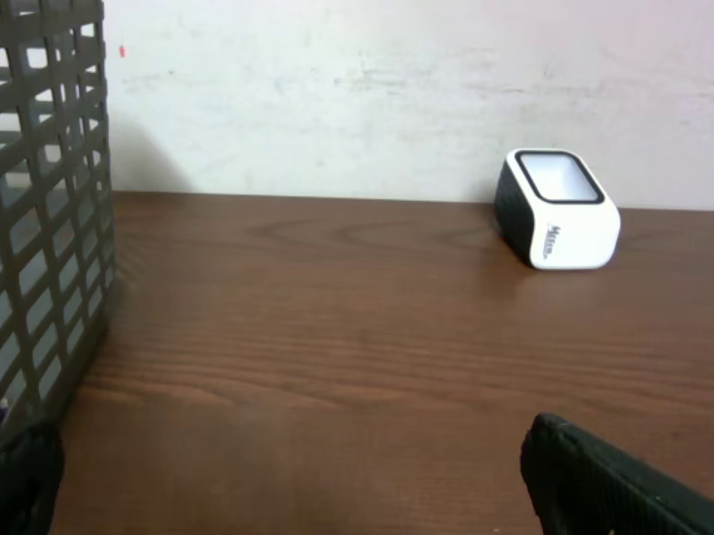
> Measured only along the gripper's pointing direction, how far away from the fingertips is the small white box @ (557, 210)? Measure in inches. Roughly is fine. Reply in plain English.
Approximately 14 inches.
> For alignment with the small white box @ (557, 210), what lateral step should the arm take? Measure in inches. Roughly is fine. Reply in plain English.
Probably 10 inches right.
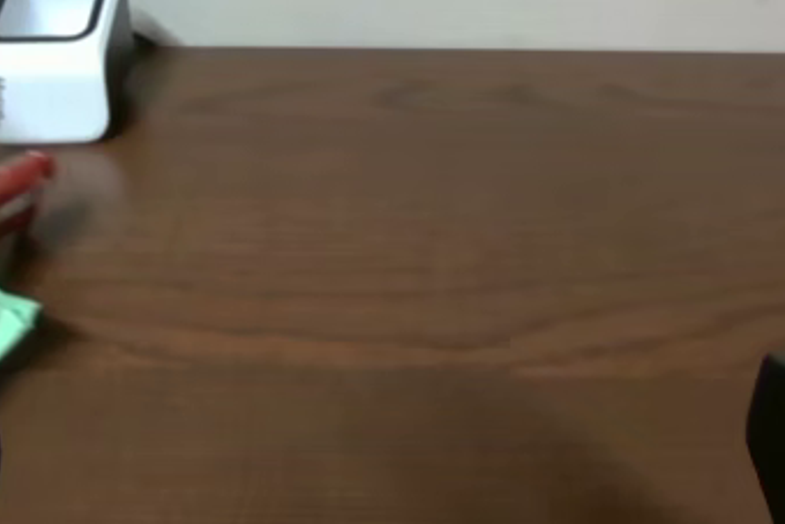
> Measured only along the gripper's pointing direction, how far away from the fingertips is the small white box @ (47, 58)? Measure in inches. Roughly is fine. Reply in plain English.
Approximately 14 inches.
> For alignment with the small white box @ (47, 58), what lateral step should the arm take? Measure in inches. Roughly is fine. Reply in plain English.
Probably 7 inches left.
